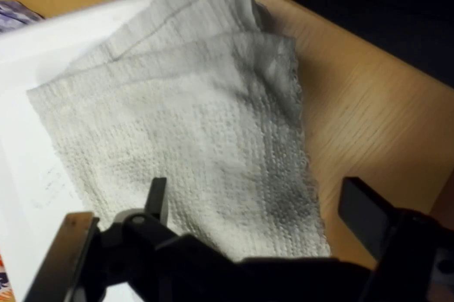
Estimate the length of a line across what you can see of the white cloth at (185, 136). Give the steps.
Physical size ≈ 18.4 cm
Edges: (60, 158), (300, 117)
Size in pixels = √((300 - 60)² + (158 - 117)²) = 243 px
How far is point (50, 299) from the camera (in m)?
0.079
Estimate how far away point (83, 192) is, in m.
0.260
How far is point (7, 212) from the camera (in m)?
0.300
